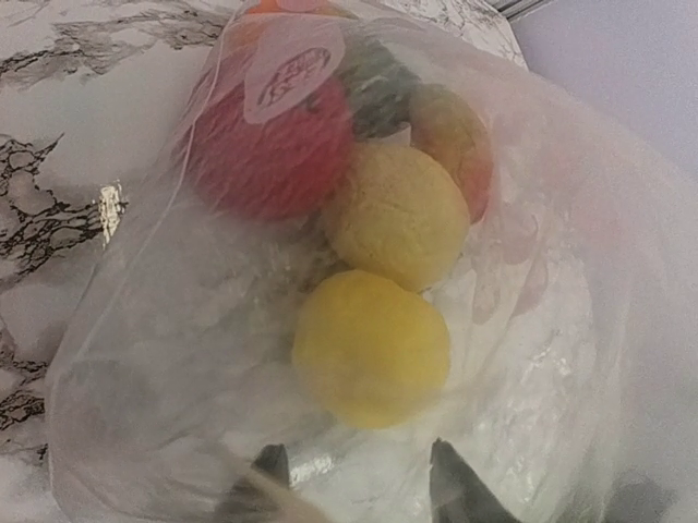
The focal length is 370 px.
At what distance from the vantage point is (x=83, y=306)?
0.126 metres

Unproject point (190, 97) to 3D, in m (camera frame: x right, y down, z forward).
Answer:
(-0.087, -0.090, 0.166)

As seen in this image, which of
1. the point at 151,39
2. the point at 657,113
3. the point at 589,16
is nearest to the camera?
the point at 151,39

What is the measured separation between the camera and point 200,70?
0.171 m

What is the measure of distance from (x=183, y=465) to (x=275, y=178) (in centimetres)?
14.4

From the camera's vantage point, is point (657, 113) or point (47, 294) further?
point (657, 113)

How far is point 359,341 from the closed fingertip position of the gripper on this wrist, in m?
0.070

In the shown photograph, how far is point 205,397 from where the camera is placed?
0.514 ft

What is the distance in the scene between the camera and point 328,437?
0.630ft

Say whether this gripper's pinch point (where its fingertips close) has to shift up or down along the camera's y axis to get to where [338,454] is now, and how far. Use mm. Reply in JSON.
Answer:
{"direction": "down", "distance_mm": 54}

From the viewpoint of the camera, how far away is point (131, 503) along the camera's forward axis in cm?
12.2

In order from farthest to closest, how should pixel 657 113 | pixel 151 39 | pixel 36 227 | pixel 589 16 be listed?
pixel 589 16, pixel 657 113, pixel 151 39, pixel 36 227

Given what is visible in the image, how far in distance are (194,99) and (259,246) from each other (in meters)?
0.085

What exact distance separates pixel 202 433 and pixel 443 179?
0.175 m

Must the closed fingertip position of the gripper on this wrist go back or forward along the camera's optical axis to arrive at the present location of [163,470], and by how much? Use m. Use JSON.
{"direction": "forward", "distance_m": 0.043}

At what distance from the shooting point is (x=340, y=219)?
0.180m

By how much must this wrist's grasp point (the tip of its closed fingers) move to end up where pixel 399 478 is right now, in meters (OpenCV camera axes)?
(0.028, 0.084, 0.121)

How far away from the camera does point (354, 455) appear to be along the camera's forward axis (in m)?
0.201

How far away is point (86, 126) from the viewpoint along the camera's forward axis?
132 millimetres

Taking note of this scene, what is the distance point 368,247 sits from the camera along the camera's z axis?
17.6 centimetres

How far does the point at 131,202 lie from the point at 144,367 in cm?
7.5

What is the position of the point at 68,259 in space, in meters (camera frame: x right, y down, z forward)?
(-0.122, -0.004, 0.124)

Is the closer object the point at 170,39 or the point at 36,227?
the point at 36,227

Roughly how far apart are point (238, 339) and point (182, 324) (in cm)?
2.9

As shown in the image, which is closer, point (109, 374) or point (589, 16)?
point (109, 374)

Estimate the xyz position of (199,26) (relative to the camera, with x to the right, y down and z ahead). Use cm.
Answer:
(-9.2, -14.3, 17.1)
